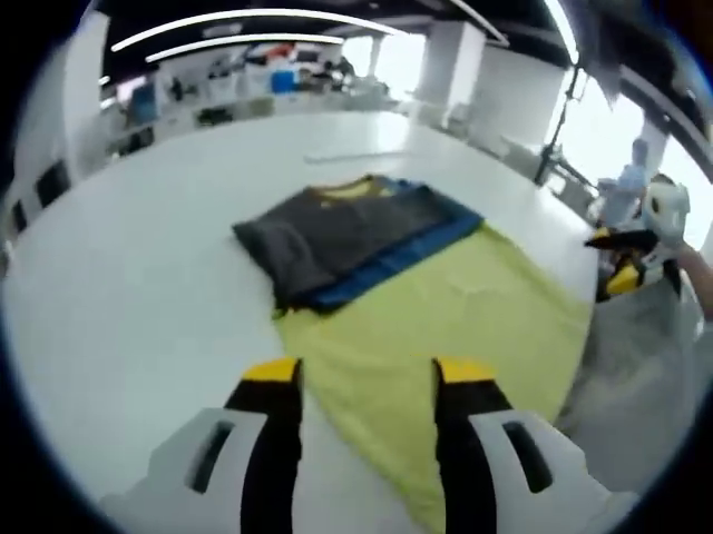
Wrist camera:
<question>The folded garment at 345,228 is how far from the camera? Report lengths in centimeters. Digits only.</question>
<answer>29.6</answer>
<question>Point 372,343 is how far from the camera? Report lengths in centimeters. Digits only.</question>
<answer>19.4</answer>
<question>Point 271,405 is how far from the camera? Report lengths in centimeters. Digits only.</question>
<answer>6.9</answer>
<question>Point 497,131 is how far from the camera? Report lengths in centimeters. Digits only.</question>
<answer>342.1</answer>
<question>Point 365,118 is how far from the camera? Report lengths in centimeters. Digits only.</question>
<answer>90.8</answer>
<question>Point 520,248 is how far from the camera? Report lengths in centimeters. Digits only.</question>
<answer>34.0</answer>
